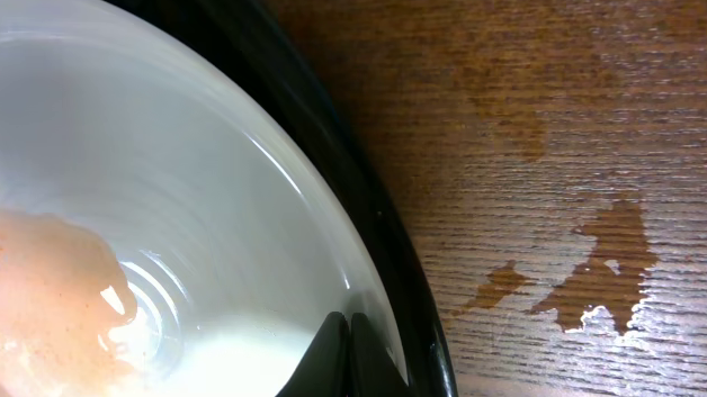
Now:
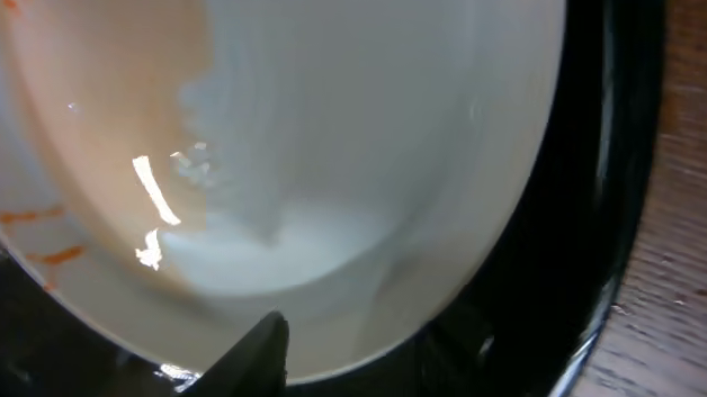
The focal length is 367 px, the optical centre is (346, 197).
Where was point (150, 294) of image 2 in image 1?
out of view
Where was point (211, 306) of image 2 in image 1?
out of view
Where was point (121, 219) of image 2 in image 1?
out of view
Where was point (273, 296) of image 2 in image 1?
out of view
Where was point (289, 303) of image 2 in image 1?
out of view
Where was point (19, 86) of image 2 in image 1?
out of view
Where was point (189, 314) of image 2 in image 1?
out of view
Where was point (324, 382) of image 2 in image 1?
out of view
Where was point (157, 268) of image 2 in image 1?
out of view
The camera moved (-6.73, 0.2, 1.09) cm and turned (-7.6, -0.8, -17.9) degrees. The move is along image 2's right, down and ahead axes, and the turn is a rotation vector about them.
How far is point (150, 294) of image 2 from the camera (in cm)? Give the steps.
Same point in image 1: out of view, so can't triangulate
Depth by eye ≈ 14.8 cm
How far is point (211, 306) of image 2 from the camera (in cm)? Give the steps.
Same point in image 1: out of view, so can't triangulate
Depth by eye ≈ 14.2 cm
